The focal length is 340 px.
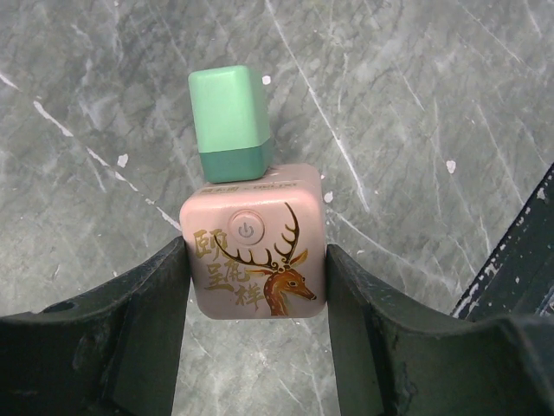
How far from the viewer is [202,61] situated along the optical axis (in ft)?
0.76

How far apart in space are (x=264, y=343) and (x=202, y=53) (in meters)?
0.20

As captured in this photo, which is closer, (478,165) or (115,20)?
(115,20)

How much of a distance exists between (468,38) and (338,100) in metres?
0.13

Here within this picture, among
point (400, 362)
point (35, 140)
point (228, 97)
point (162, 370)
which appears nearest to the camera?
point (400, 362)

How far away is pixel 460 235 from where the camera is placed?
0.27 metres

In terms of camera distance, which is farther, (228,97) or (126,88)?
(126,88)

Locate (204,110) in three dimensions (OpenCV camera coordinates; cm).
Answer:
(-2.8, -3.9, 13.3)

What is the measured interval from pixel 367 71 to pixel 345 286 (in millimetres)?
206

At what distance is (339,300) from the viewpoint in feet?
0.37

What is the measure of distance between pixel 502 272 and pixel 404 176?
4.52 inches

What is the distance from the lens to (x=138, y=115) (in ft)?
0.73

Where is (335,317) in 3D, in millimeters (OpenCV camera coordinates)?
(21, 38, 119)

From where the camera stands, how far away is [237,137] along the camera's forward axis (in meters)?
0.14

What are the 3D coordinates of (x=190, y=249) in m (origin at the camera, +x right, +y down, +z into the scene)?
(-0.034, 0.015, 0.134)

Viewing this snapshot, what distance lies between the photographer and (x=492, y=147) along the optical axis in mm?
277

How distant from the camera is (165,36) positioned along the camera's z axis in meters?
0.23

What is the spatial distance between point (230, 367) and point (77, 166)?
0.539ft

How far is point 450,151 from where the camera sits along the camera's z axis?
269 millimetres

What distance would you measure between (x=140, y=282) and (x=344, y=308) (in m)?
0.06

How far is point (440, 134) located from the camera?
268mm

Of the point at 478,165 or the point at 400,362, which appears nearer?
the point at 400,362

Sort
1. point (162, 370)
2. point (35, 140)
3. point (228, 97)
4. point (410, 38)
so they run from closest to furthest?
point (162, 370), point (228, 97), point (35, 140), point (410, 38)
